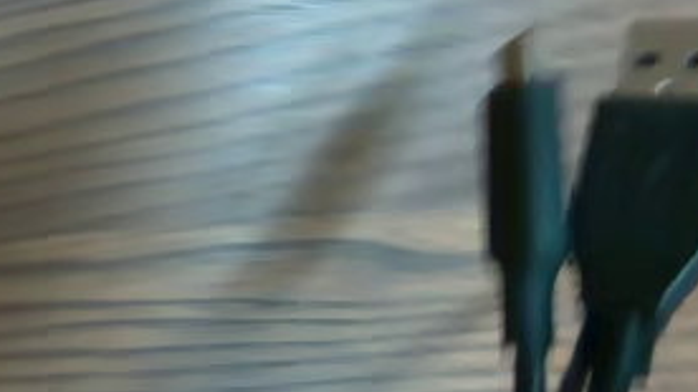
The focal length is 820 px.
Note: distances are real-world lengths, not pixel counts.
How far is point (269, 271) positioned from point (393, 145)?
0.138ft

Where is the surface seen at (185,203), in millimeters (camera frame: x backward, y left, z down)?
(-192, 39, 2)

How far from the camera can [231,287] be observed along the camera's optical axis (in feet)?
0.646

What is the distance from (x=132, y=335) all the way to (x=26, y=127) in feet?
0.181

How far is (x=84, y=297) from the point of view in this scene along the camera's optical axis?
189 mm

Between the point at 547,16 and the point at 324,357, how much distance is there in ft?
0.316

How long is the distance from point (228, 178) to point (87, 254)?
38 mm

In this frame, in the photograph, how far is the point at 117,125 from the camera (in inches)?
7.32

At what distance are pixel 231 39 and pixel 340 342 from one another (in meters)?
0.078

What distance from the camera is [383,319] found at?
207 mm

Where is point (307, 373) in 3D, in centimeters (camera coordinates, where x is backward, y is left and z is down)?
(-20.4, 1.1, 4.4)

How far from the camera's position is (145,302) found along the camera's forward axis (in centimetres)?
19.3

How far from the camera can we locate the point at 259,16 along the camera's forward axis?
0.623 feet

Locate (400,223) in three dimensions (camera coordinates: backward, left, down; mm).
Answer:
(-204, -12, 7)

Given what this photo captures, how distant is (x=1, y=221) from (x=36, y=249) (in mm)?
10

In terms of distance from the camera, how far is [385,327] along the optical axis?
20.7 centimetres

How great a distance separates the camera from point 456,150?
0.205m

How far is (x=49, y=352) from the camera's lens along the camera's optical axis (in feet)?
0.621
